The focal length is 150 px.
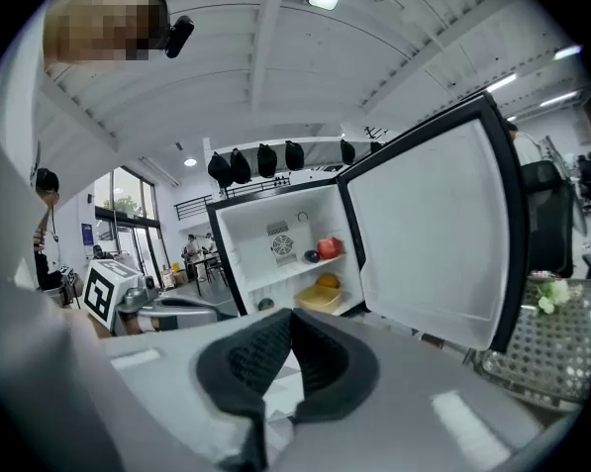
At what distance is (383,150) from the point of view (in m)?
0.28

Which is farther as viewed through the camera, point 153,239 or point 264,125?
point 153,239

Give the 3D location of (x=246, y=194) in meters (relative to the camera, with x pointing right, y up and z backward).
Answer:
(-0.137, 0.115, -0.392)

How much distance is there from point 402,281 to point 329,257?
0.23m

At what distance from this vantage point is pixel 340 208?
0.48 meters

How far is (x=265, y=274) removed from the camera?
601mm

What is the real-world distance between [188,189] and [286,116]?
570.7 centimetres

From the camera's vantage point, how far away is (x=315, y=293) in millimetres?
597

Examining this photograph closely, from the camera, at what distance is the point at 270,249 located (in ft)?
2.00

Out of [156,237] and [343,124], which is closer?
[343,124]

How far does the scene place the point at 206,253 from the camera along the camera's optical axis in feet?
15.20

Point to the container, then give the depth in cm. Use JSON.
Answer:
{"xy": [320, 298], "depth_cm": 57.1}

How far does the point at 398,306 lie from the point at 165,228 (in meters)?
7.25

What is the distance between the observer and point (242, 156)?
1.01 m

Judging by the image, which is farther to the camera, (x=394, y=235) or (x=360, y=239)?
(x=360, y=239)

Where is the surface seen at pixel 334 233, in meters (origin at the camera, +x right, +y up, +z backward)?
(0.145, 0.011, -0.553)

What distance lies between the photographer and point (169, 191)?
16.658 ft

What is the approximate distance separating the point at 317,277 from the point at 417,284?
1.401 feet
